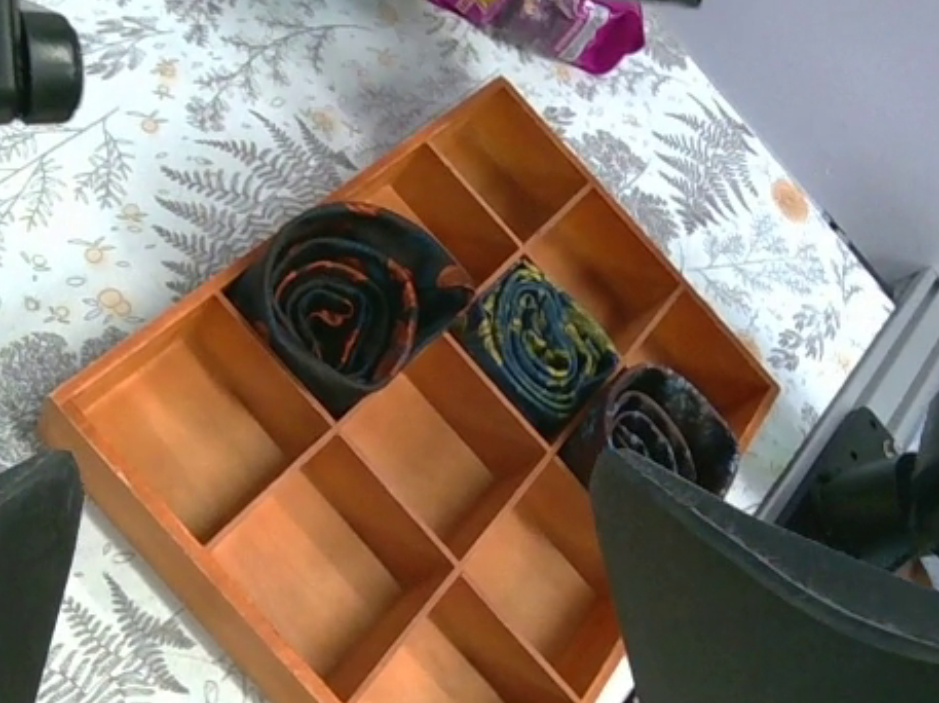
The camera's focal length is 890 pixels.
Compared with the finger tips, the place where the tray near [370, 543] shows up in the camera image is lower.
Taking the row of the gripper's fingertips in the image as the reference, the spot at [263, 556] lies below it.
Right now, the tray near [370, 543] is 28.8 centimetres from the gripper tips.
